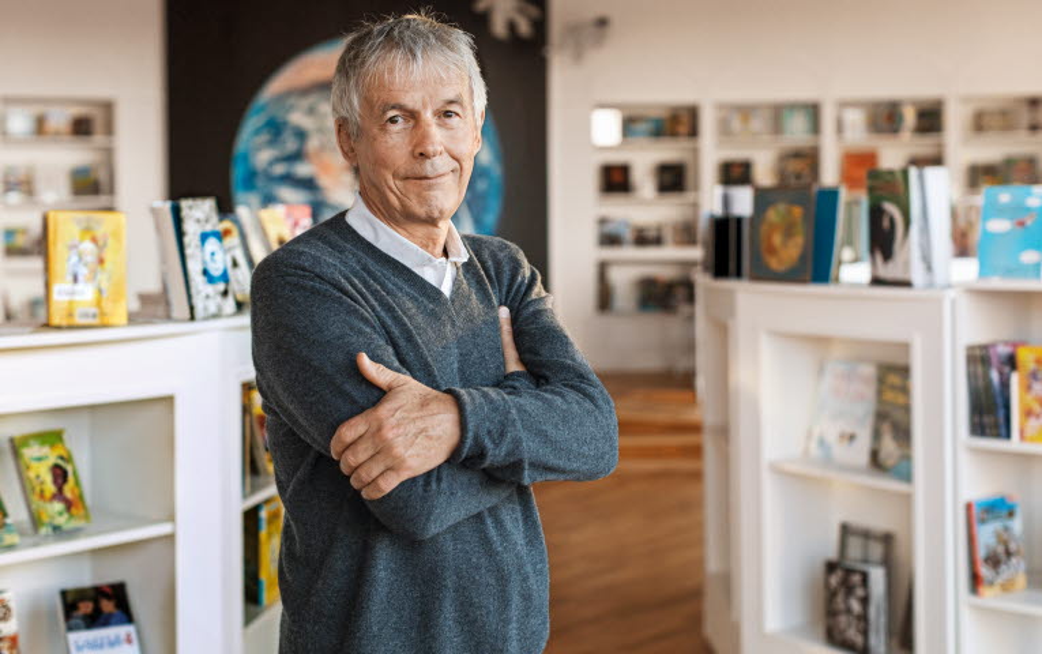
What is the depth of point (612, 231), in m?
9.91
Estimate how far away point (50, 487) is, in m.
2.59
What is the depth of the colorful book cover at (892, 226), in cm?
308.8
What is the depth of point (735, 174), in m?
9.79
